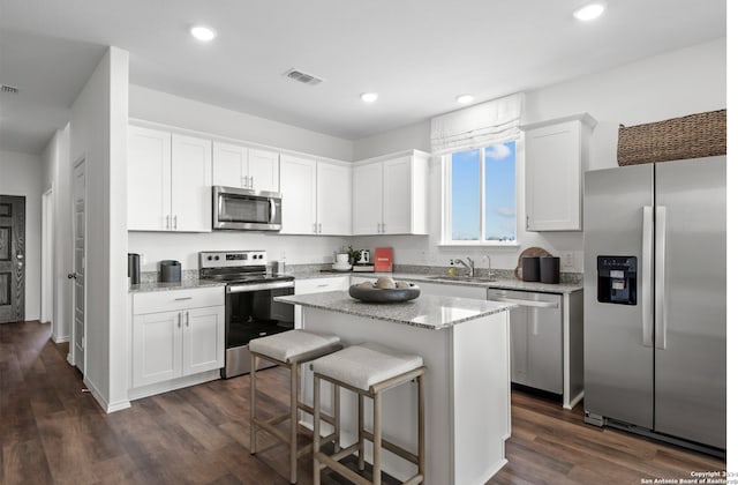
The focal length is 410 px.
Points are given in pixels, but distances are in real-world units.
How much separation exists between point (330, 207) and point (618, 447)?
12.3 ft

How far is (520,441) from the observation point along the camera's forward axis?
2627 mm

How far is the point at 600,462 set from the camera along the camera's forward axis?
2.38 metres

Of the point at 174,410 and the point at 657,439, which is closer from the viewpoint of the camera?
the point at 657,439

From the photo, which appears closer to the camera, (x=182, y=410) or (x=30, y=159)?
(x=182, y=410)

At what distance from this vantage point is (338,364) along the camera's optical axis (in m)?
2.01

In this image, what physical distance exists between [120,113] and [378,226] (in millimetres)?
2938

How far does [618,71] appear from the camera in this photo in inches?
138

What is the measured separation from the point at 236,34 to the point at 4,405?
132 inches

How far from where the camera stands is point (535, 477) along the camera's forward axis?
2236mm

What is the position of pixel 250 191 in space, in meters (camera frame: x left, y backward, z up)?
(1.24, -4.32, 0.54)

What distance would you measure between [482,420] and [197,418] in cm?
202

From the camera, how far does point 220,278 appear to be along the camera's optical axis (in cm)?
411

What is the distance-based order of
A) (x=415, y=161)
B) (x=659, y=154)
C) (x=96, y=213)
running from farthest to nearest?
1. (x=415, y=161)
2. (x=96, y=213)
3. (x=659, y=154)

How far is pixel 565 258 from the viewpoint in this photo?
3.76 m

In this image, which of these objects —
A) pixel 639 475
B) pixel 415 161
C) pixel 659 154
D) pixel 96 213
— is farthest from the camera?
pixel 415 161

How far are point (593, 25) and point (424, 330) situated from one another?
2.42 m

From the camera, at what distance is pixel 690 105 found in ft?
10.4

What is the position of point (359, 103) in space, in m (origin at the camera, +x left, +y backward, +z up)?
(0.10, -4.38, 1.48)

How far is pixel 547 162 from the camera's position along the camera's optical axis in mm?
3596

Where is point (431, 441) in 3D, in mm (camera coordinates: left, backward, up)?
(-322, -2100, -1018)

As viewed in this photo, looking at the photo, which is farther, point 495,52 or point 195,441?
point 495,52

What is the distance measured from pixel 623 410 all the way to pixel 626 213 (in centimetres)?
133
